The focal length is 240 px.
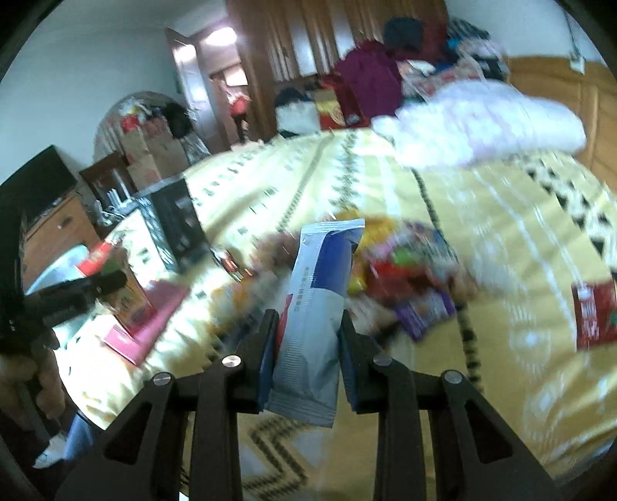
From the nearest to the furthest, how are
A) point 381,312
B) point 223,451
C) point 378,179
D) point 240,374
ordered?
point 223,451 → point 240,374 → point 381,312 → point 378,179

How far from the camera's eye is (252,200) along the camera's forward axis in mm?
644

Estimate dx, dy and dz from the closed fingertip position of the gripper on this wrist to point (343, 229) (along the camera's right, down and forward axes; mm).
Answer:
(19, -52, 3)

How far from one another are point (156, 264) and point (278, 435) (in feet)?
1.586

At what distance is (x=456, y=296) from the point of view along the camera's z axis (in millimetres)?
271

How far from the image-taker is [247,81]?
1.744 meters

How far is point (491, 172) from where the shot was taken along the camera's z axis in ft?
1.546

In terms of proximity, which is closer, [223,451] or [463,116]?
[223,451]

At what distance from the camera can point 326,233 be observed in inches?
5.14

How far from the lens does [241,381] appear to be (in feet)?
0.228

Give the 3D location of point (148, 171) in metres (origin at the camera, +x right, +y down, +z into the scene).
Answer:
(-1.235, -0.660, 1.443)

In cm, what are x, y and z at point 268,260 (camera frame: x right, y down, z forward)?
(-6.7, 0.7, 40.2)

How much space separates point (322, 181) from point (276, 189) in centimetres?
13.9

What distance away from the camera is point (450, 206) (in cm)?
43.8

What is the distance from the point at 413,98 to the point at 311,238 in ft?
5.340

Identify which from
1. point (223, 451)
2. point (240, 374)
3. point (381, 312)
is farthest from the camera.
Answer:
point (381, 312)

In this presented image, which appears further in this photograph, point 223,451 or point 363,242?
point 363,242

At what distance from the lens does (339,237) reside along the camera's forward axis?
0.129m

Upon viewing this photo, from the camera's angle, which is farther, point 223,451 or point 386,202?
point 386,202

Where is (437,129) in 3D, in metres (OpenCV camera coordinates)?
(0.401, -0.392, 0.574)

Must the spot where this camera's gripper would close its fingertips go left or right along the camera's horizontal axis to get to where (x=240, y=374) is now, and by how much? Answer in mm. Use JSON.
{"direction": "left", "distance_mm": 24}

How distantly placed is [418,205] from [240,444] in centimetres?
52.7

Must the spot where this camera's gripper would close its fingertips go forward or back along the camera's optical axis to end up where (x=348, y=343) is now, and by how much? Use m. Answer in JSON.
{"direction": "back", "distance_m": 0.041}

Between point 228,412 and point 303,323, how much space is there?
5.3 cm

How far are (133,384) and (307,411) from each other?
13.11 inches

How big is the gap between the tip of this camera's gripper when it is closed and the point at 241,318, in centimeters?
21.4

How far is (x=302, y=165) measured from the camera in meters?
0.798
